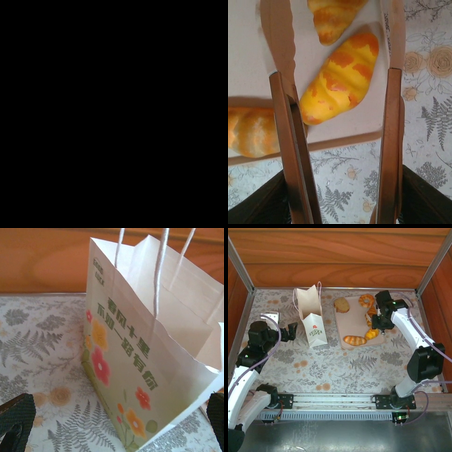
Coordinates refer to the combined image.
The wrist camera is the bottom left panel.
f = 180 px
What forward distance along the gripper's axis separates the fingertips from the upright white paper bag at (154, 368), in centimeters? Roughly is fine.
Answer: 7 cm
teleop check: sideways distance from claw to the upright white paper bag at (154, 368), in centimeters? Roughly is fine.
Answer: Right 3 cm
